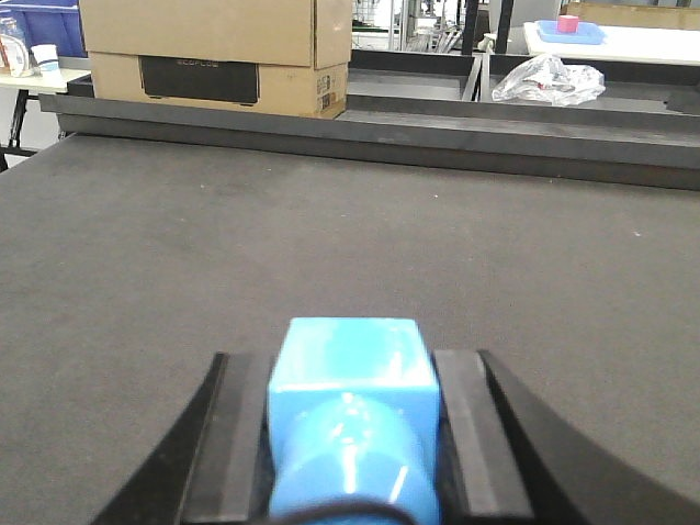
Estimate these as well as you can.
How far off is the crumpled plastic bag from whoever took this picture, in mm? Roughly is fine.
1660 millimetres
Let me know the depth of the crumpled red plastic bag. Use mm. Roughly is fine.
I can't find the crumpled red plastic bag in this picture.
